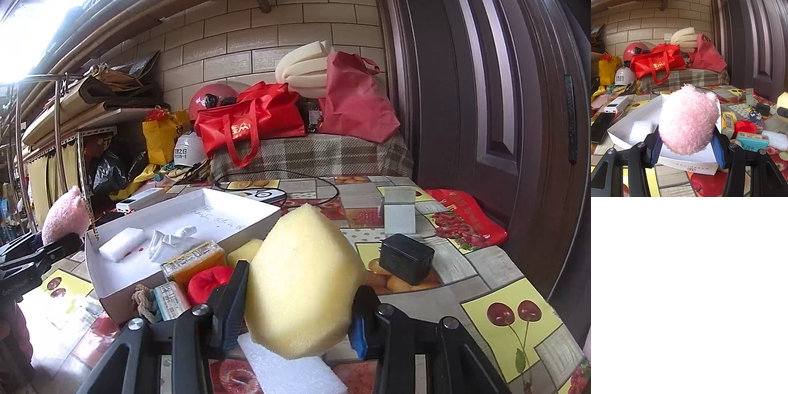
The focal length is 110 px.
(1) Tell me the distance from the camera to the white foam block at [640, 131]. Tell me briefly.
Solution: Approximately 0.227 m.
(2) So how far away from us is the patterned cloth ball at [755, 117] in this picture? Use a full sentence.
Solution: The camera is 0.275 m from the patterned cloth ball at [755, 117].
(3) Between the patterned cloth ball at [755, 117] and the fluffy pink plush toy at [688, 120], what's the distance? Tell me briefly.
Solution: I get 0.281 m.
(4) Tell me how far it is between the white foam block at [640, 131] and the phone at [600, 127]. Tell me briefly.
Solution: That's roughly 0.150 m.
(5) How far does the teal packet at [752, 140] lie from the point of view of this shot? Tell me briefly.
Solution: Around 0.163 m.
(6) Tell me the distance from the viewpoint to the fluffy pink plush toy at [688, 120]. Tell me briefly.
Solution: Estimated at 0.086 m.
